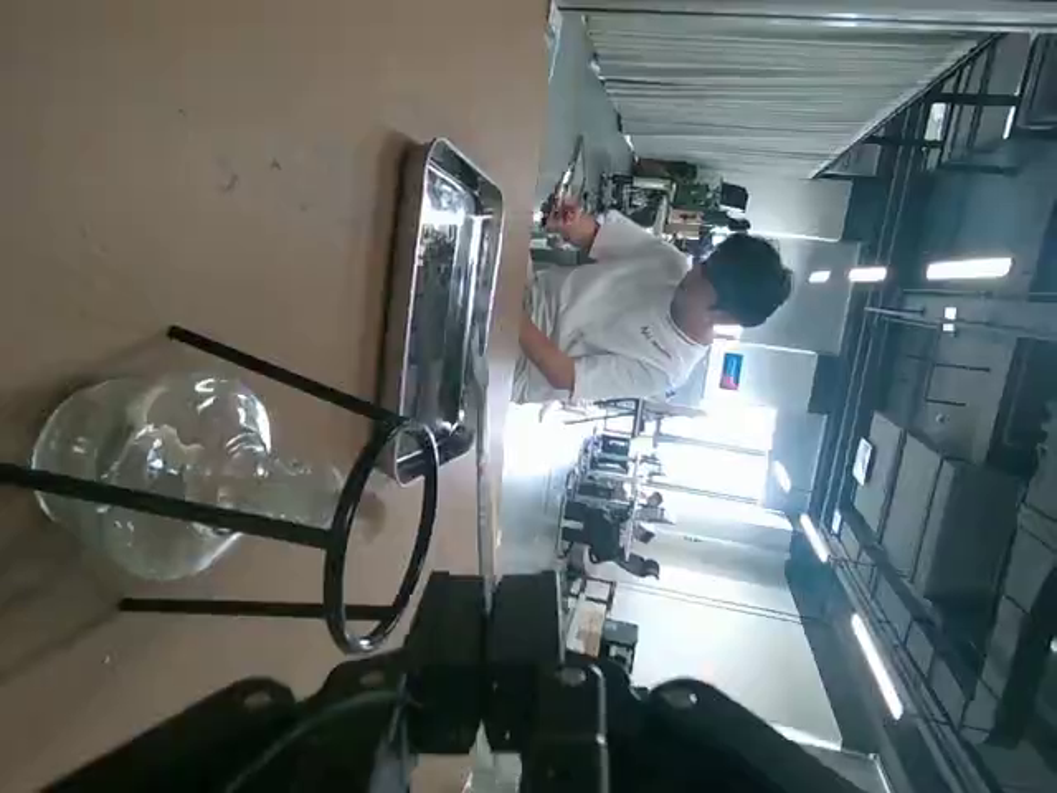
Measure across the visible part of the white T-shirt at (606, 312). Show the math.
Actual span ≈ 47.1 cm
Edge pixels: (601, 224), (611, 397)
Apparent span = √((611 − 601)² + (397 − 224)²) = 173 px
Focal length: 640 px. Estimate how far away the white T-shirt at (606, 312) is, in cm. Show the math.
Distance = focal length × actual span / apparent span = 640 × 47.1 / 173 = 174.2 cm
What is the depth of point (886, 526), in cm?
519.8
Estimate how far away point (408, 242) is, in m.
0.451
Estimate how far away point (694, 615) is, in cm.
572.8
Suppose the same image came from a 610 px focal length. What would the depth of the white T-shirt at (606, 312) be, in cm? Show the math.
Distance = focal length × actual span / apparent span = 610 × 47.1 / 173 = 166.1 cm
